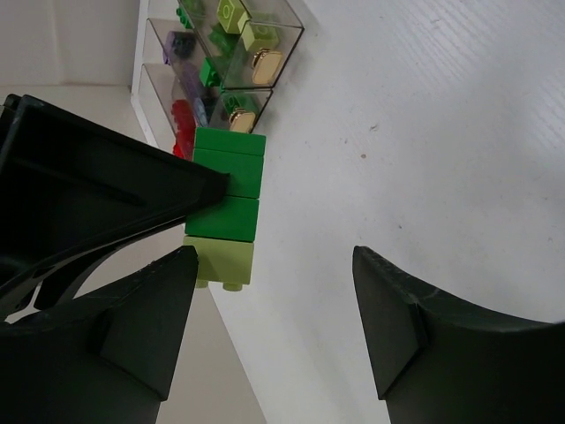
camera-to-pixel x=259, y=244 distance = 50 cm.
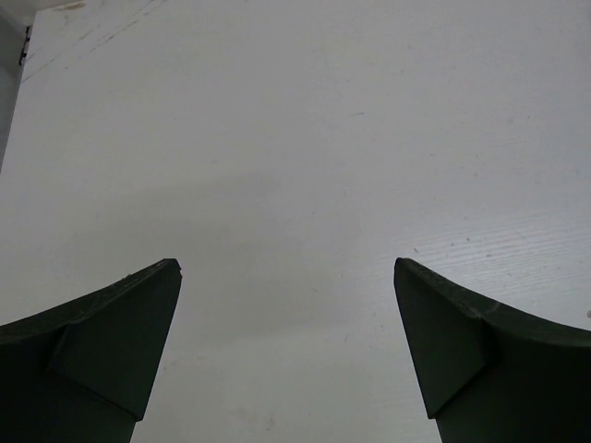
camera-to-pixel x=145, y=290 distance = 12 cm.
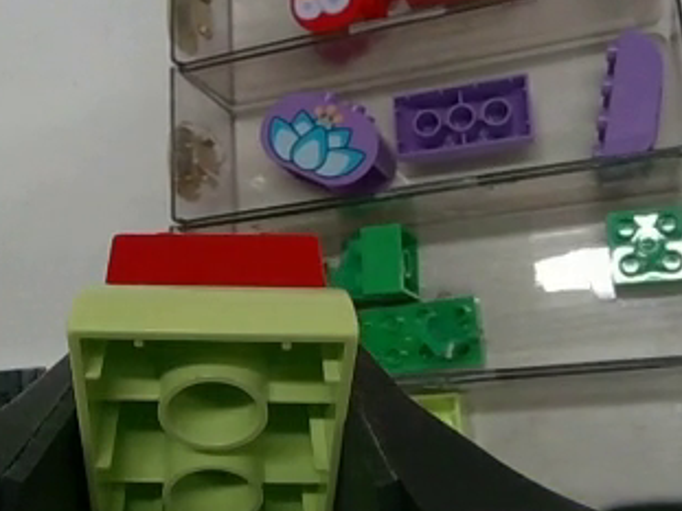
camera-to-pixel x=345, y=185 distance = 41 cm.
